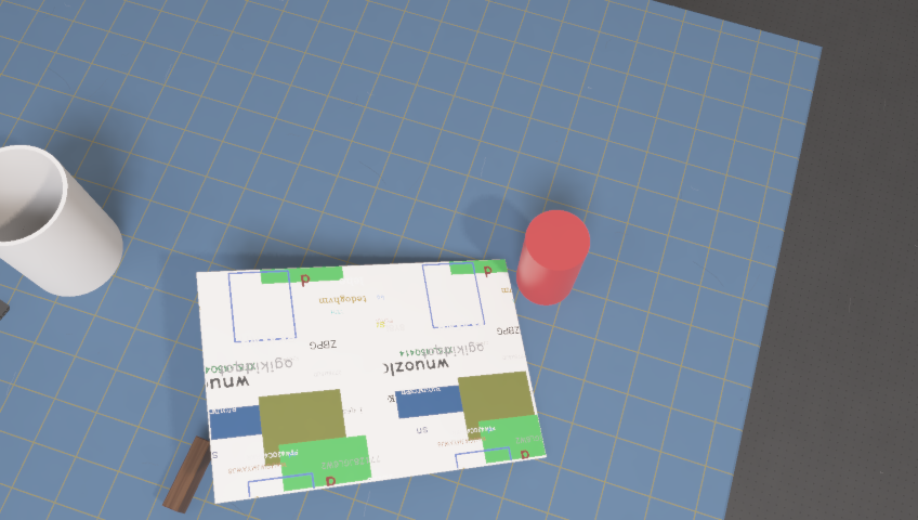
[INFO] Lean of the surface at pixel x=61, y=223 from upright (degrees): 1
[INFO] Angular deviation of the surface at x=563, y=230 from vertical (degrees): 90
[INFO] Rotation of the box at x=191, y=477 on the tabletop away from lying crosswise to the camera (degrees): 69
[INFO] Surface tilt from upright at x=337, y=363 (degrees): 71
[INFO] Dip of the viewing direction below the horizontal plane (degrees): 70
